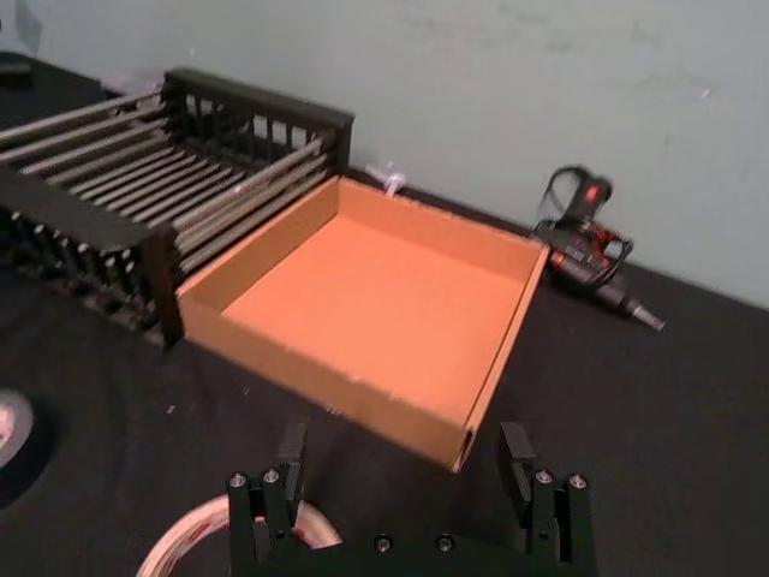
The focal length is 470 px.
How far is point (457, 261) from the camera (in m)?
0.418
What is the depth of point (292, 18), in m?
0.498
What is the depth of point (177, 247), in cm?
28.8
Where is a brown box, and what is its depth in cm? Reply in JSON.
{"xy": [380, 305], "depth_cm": 36.1}
